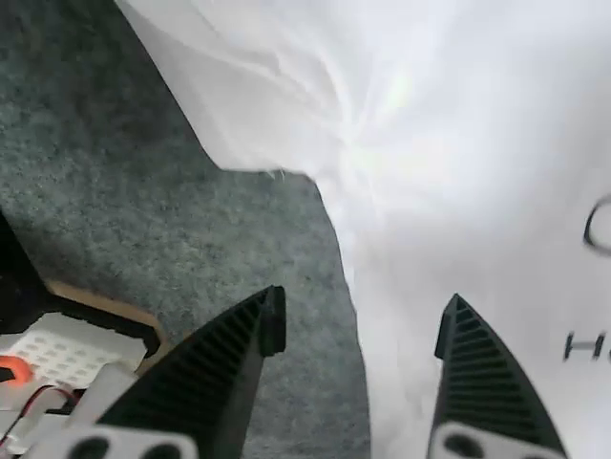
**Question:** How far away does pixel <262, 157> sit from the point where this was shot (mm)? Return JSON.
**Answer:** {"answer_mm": 182}

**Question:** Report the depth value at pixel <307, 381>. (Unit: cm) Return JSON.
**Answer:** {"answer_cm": 24.8}

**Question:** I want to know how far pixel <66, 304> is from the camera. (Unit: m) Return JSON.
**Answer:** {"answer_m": 0.235}

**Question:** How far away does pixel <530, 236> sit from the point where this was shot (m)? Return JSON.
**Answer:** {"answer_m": 0.192}

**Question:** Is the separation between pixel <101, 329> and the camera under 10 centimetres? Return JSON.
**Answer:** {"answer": false}

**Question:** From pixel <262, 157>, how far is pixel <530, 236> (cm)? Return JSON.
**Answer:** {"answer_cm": 12.3}

